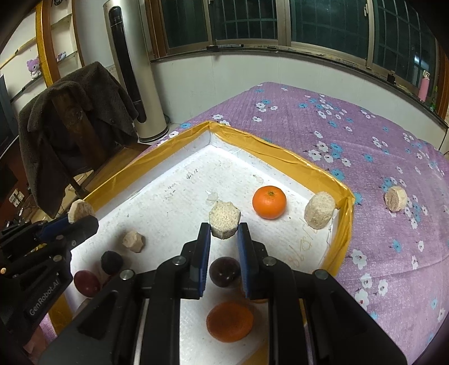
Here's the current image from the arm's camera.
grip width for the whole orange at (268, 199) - 33 mm.
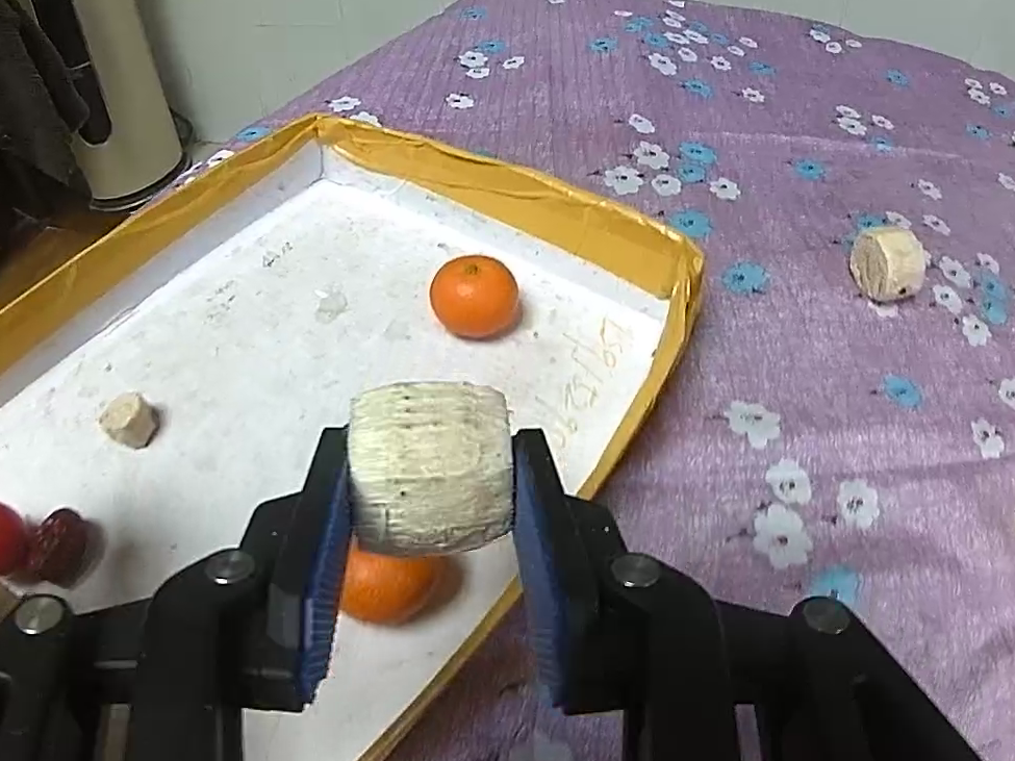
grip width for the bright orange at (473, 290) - 34 mm.
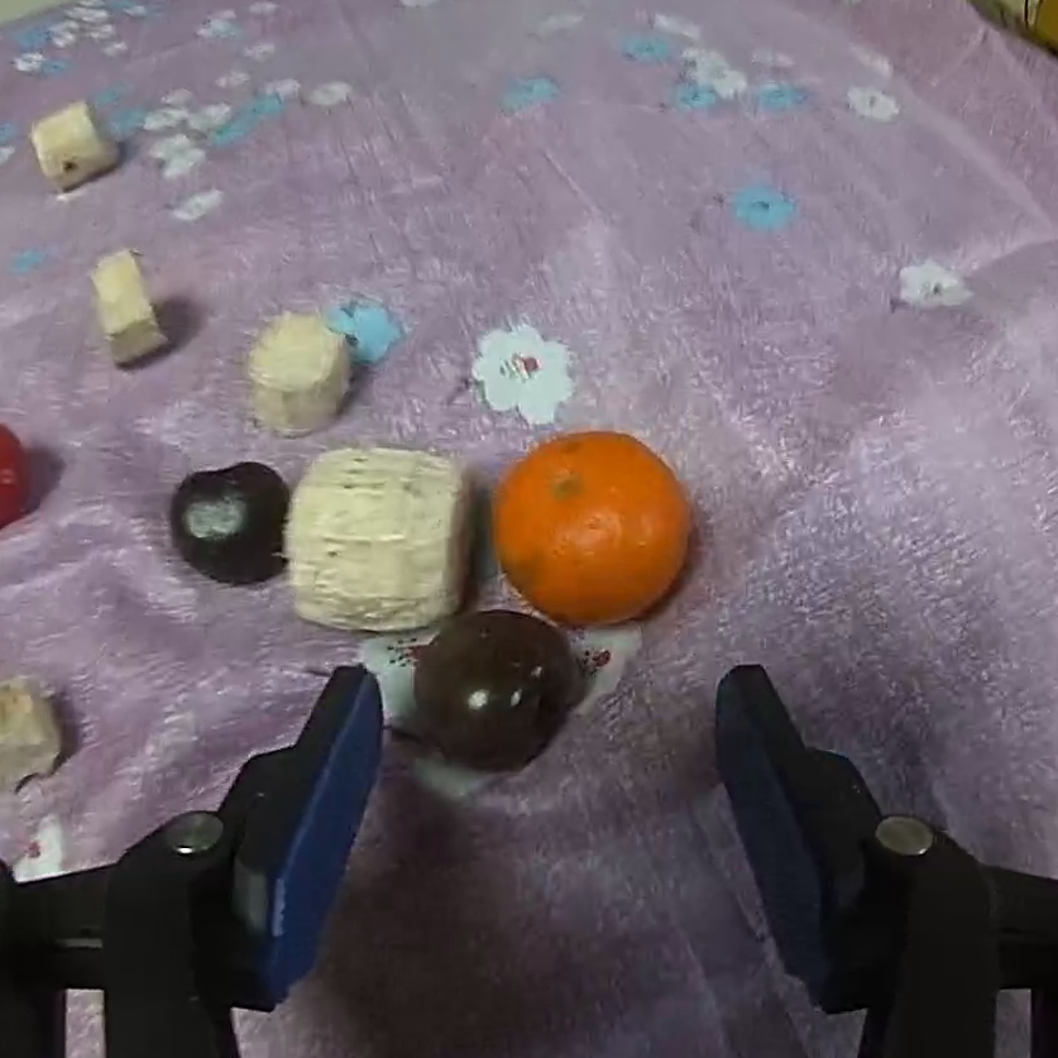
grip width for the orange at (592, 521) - 34 mm.
